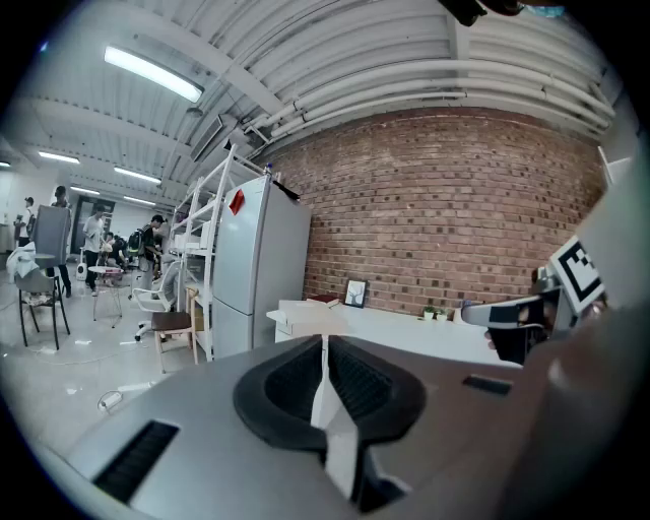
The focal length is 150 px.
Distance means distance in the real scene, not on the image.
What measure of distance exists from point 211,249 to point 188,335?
3.311 ft

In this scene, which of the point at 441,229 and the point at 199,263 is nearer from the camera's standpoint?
the point at 441,229

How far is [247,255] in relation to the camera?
861mm

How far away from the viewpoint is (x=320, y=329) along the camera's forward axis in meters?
0.570

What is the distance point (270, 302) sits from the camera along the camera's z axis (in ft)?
3.249

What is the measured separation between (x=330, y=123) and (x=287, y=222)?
4.542 ft

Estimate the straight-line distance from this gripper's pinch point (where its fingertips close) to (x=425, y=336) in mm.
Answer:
733

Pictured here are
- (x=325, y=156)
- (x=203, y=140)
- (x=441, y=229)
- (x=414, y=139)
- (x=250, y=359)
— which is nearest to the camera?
(x=250, y=359)

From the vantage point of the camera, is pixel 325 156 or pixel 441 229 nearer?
pixel 441 229

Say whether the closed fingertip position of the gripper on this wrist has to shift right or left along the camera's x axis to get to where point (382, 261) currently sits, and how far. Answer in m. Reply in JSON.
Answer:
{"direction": "right", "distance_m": 0.416}

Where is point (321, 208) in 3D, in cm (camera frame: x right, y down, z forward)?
(-2.4, -47.8, 138.2)

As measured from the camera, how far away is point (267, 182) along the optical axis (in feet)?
2.834

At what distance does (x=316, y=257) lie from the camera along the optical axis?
1.357 meters

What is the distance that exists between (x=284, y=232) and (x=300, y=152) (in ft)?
4.002

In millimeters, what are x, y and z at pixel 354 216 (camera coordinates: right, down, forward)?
(251, -353, 1211)

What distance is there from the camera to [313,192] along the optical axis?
1.449 metres

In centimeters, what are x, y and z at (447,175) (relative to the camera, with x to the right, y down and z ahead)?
(91.5, -63.2, 87.4)

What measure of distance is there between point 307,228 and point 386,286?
79.5 centimetres

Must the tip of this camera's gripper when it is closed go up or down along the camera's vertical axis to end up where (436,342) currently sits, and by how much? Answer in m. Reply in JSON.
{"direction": "down", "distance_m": 0.301}

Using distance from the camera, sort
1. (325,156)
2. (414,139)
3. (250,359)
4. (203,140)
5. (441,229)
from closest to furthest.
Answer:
(250,359)
(441,229)
(414,139)
(325,156)
(203,140)

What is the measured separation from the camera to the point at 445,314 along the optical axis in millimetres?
803

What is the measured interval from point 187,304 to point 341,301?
4.881 ft

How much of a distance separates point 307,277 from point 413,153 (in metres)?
1.408

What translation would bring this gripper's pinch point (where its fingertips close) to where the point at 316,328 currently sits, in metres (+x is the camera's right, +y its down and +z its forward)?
(-0.038, 0.211, 0.453)

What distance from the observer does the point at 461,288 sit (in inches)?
31.61

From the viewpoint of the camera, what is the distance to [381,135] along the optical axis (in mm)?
1139
